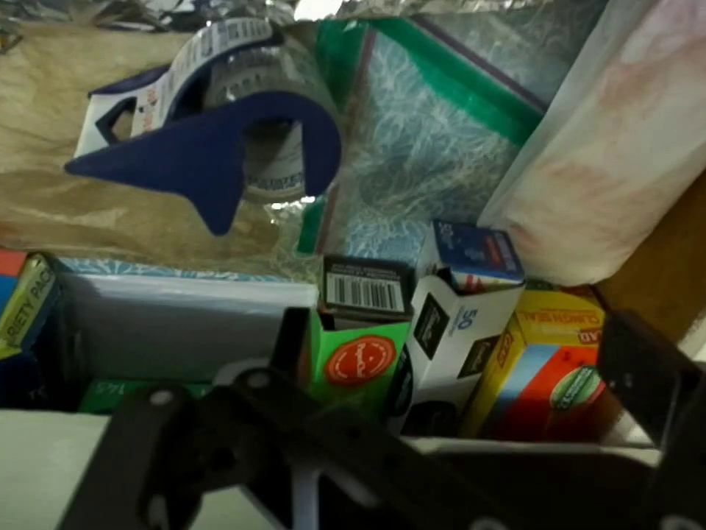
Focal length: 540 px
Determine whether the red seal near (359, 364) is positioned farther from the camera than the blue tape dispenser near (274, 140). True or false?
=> True.
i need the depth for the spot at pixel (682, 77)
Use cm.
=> 20.0cm.
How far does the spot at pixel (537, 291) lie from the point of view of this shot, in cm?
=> 28.9cm.
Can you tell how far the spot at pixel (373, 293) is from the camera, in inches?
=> 10.8in.
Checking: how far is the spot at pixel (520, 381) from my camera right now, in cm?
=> 28.0cm.
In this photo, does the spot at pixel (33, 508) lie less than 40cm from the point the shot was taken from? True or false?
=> True.
